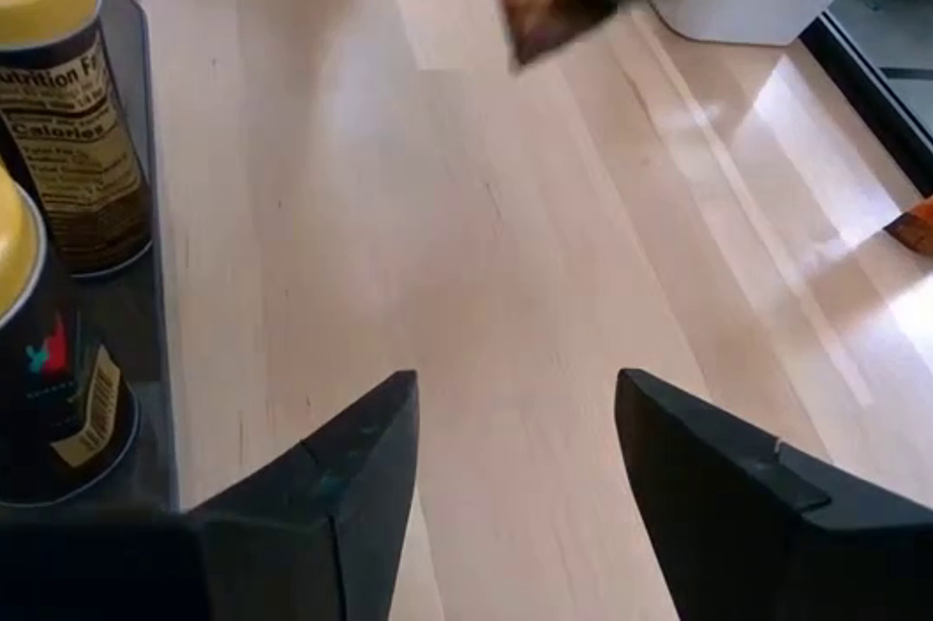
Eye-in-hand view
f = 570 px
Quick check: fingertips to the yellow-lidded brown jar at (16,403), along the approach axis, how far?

0.7 centimeters forward.

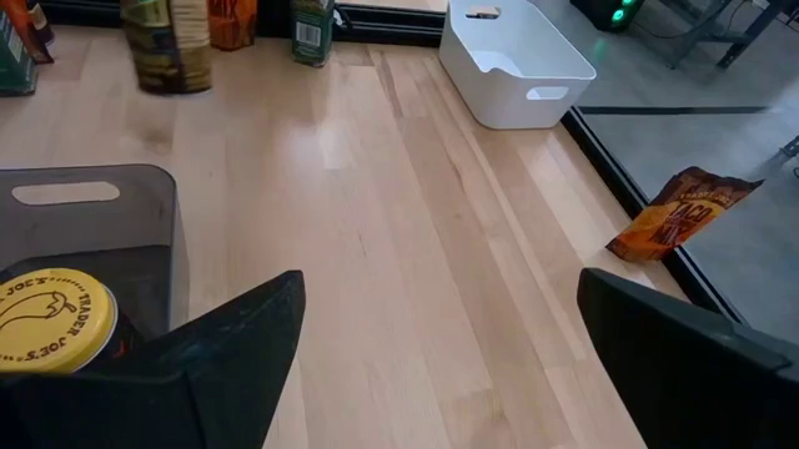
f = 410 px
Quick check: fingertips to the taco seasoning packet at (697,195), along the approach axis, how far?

24.1 centimeters forward.

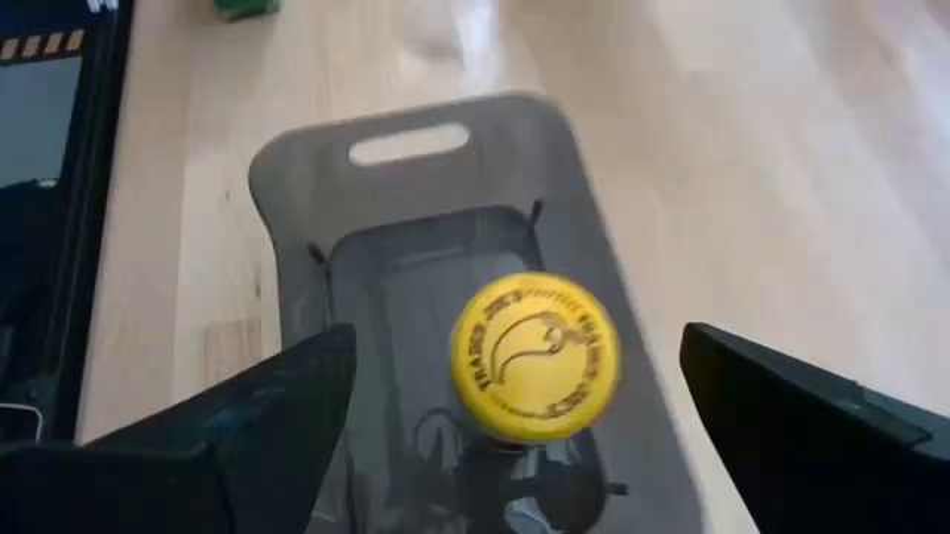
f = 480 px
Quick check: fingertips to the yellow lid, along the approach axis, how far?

1.9 centimeters forward.

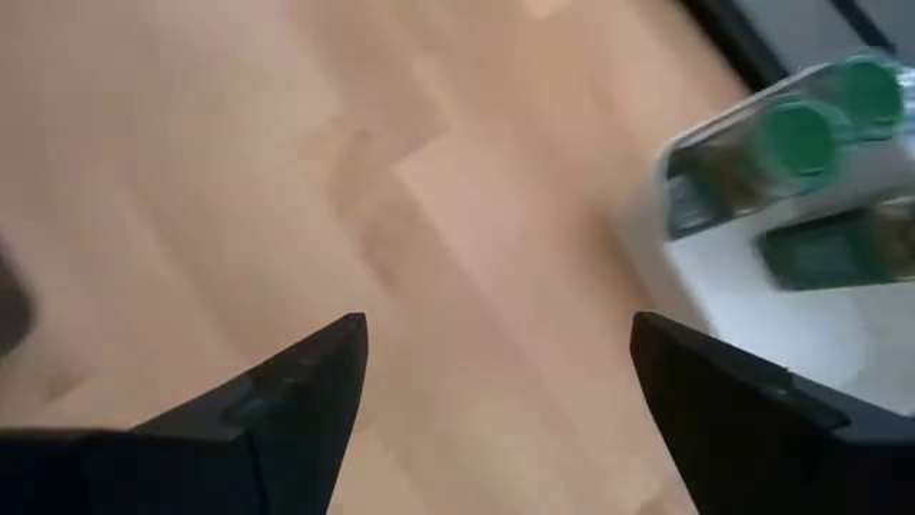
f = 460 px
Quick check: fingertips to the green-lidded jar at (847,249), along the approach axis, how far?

14.3 centimeters forward.

